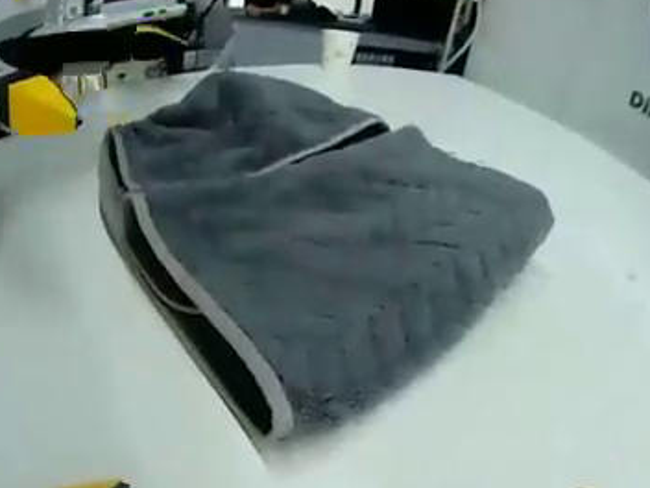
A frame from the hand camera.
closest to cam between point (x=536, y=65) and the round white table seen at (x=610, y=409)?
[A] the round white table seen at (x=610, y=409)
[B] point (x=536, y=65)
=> A
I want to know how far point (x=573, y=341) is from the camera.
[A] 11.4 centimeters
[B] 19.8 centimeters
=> B
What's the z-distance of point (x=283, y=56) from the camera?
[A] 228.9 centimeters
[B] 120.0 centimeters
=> A
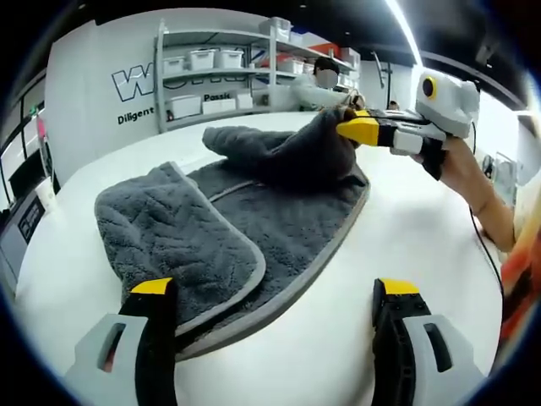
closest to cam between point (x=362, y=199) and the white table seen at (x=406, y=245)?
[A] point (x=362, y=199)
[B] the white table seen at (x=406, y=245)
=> B
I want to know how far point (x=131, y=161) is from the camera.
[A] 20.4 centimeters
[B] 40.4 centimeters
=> B
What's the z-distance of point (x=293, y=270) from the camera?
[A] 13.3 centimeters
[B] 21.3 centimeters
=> A
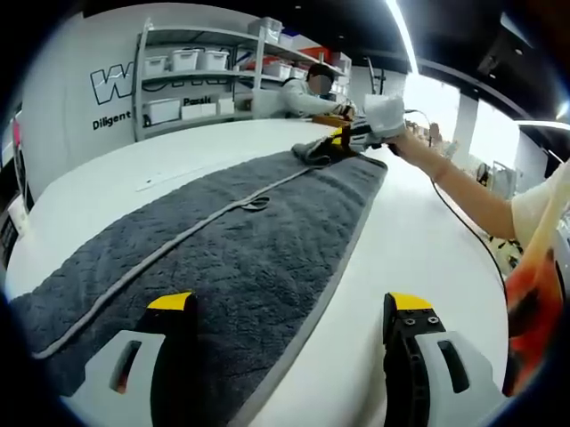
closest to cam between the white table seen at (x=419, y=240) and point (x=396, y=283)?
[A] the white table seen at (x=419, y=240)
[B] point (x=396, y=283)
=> B
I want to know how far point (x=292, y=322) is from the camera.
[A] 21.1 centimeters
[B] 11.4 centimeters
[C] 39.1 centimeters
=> B
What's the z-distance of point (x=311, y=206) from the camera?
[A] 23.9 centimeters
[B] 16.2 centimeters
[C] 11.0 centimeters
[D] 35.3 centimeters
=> A
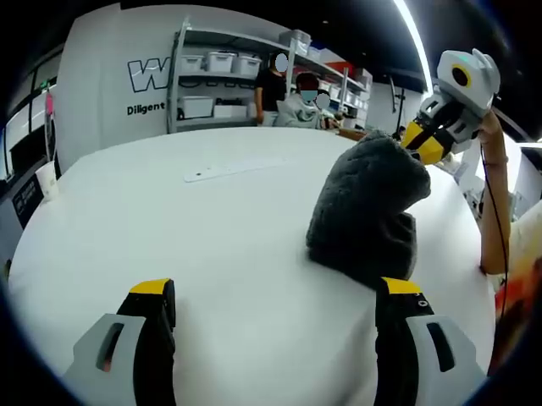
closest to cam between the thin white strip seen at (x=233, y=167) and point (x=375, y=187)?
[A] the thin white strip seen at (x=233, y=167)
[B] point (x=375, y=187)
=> B
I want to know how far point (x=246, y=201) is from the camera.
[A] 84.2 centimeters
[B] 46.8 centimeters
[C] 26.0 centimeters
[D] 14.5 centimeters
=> C
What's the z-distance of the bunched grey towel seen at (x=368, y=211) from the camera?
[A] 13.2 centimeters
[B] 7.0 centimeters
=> A
